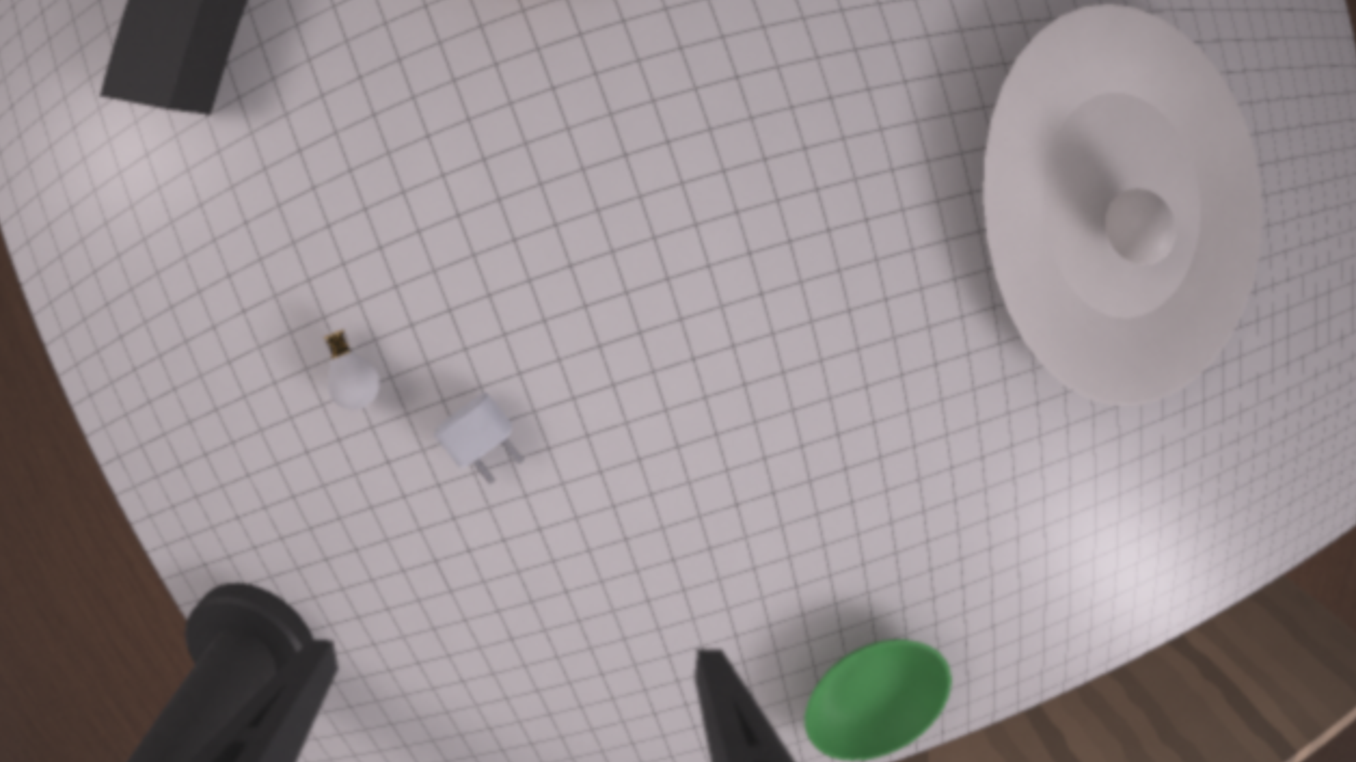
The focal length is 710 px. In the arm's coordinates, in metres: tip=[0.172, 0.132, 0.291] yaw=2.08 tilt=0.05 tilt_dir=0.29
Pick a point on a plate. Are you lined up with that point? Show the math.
Plate: at (1065, 175)
Where the gripper would land: (569, 325)
Gap right in the picture ≈ 0.268 m
Gap up in the picture ≈ 0.103 m
Picture right, in the arm's axes = (cos(yaw), sin(yaw)) = (cos(2.08), sin(2.08)) = (-0.487, 0.873)
Picture up, in the arm's axes = (-sin(yaw), cos(yaw)) = (-0.873, -0.487)
Move = gap right × picture right + gap up × picture up = 0.268 × (-0.487, 0.873) + 0.103 × (-0.873, -0.487) = (-0.220, 0.184) m
New position = tip + move = (0.172, 0.132) + (-0.220, 0.184) = (-0.048, 0.316) m
Distance to move = √((-0.220)² + 0.184²) = 0.287 m
Lined up (within 0.02 m)? 0.287 ≥ 0.02, so no
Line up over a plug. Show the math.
Plug: at (476, 434)
Where the gripper would land: (569, 325)
Gap right in the picture ≈ -0.044 m
Gap up in the picture ≈ -0.051 m
Picture right, in the arm's axes = (cos(yaw), sin(yaw)) = (cos(2.08), sin(2.08)) = (-0.487, 0.873)
Picture up, in the arm's axes = (-sin(yaw), cos(yaw)) = (-0.873, -0.487)
Move = gap right × picture right + gap up × picture up = -0.044 × (-0.487, 0.873) + (-0.051) × (-0.873, -0.487) = (0.066, -0.014) m
New position = tip + move = (0.172, 0.132) + (0.066, -0.014) = (0.238, 0.118) m
Distance to move = √(0.066² + (-0.014)²) = 0.067 m
Already lined up (within 0.02 m)? 0.067 ≥ 0.02, so no
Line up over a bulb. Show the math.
Bulb: at (350, 374)
Where the gripper would land: (569, 325)
Gap right in the picture ≈ -0.106 m
Gap up in the picture ≈ -0.019 m
Picture right, in the arm's axes = (cos(yaw), sin(yaw)) = (cos(2.08), sin(2.08)) = (-0.487, 0.873)
Picture up, in the arm's axes = (-sin(yaw), cos(yaw)) = (-0.873, -0.487)
Move = gap right × picture right + gap up × picture up = -0.106 × (-0.487, 0.873) + (-0.019) × (-0.873, -0.487) = (0.068, -0.083) m
New position = tip + move = (0.172, 0.132) + (0.068, -0.083) = (0.240, 0.049) m
Distance to move = √(0.068² + (-0.083)²) = 0.107 m
Already lined up (within 0.02 m)? 0.107 ≥ 0.02, so no
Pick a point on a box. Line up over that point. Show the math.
Box: at (178, 31)
Where the gripper would land: (569, 325)
Gap right in the picture ≈ -0.183 m
Gap up in the picture ≈ 0.157 m
Picture right, in the arm's axes = (cos(yaw), sin(yaw)) = (cos(2.08), sin(2.08)) = (-0.487, 0.873)
Picture up, in the arm's axes = (-sin(yaw), cos(yaw)) = (-0.873, -0.487)
Move = gap right × picture right + gap up × picture up = -0.183 × (-0.487, 0.873) + 0.157 × (-0.873, -0.487) = (-0.048, -0.236) m
New position = tip + move = (0.172, 0.132) + (-0.048, -0.236) = (0.124, -0.104) m
Distance to move = √((-0.048)² + (-0.236)²) = 0.241 m
Already lined up (within 0.02 m)? 0.241 ≥ 0.02, so no
